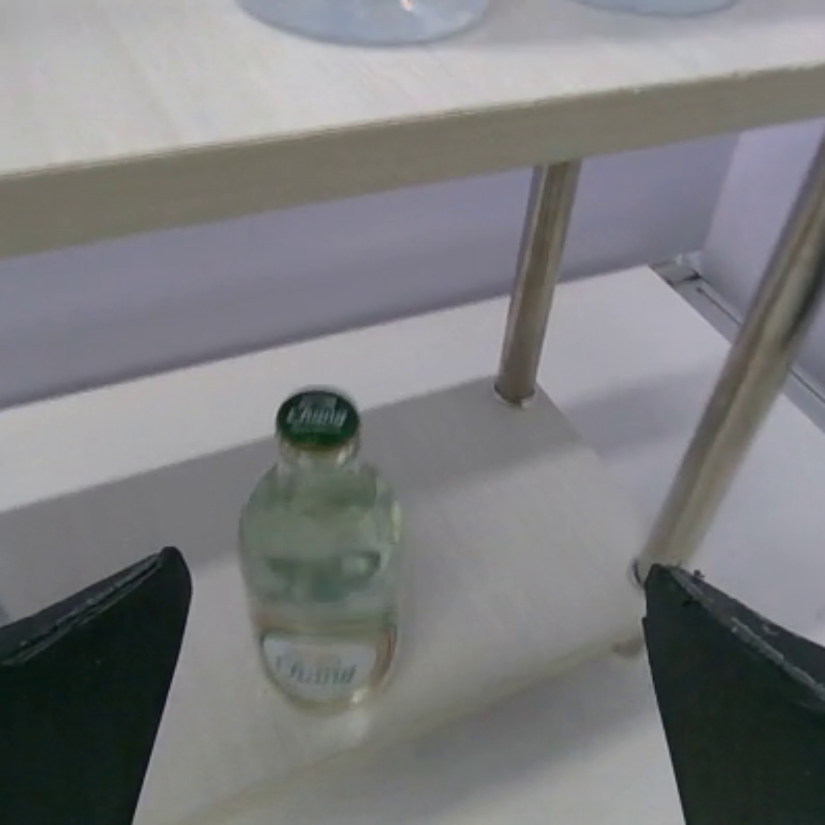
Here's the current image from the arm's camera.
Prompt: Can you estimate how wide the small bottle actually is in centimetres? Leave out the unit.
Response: 5.8

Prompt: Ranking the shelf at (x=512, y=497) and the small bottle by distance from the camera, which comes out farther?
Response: shelf

